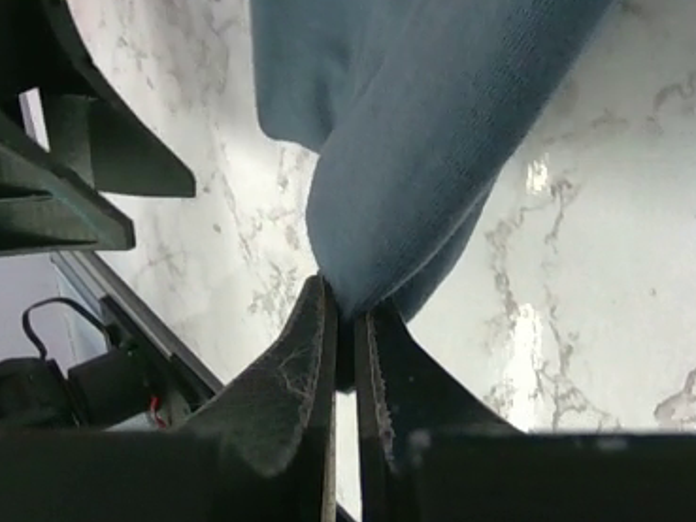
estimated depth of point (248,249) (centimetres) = 43.0
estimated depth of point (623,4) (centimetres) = 18.5
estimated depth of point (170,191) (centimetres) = 35.7
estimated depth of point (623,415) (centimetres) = 23.7
